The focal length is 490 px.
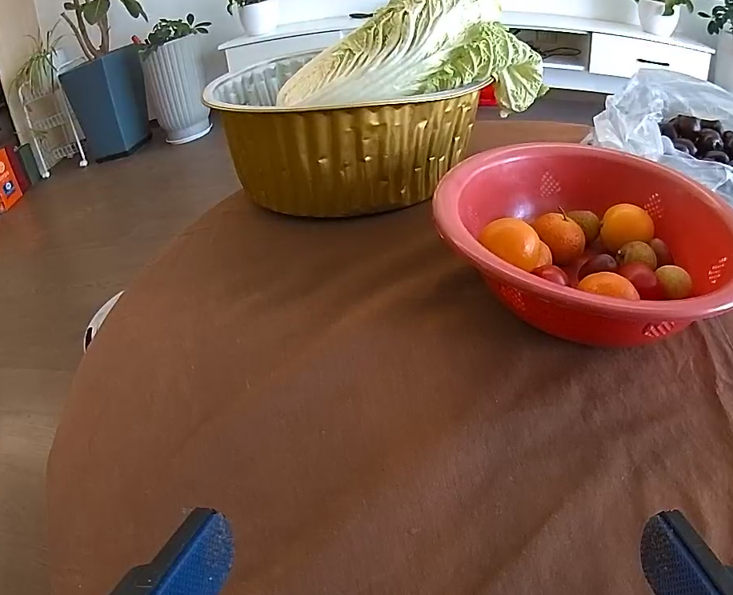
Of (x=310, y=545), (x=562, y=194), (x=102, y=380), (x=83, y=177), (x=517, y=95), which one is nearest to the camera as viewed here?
(x=310, y=545)

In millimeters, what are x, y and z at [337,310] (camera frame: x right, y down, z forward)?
(-17, 8, 295)

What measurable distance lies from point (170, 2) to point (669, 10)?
84.26 inches

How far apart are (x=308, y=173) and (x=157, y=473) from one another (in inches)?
9.03

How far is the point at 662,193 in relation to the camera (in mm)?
297

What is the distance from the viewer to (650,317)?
0.184 metres

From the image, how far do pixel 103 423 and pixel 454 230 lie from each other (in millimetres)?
221

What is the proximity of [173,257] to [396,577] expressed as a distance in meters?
0.302

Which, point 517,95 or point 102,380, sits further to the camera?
point 517,95

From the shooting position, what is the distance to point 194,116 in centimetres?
212.5

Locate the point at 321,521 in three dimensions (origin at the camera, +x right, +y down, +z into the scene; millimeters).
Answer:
(-21, 92, 190)

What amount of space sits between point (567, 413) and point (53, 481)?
27.6cm

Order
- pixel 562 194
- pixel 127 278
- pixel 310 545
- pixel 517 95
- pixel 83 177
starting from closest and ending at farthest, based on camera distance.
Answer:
pixel 310 545, pixel 562 194, pixel 517 95, pixel 127 278, pixel 83 177

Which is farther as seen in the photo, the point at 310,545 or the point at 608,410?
the point at 608,410

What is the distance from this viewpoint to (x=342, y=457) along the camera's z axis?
0.214 meters

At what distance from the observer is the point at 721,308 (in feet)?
0.591

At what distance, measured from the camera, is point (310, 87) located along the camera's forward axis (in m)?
0.365

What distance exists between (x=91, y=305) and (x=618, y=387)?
1398 millimetres

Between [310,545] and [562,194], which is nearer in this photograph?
[310,545]

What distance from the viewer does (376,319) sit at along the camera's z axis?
0.936ft

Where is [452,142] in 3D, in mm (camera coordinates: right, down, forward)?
(66, -127, 384)

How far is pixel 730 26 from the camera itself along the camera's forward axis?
143.5 centimetres

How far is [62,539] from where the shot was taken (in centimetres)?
19.3
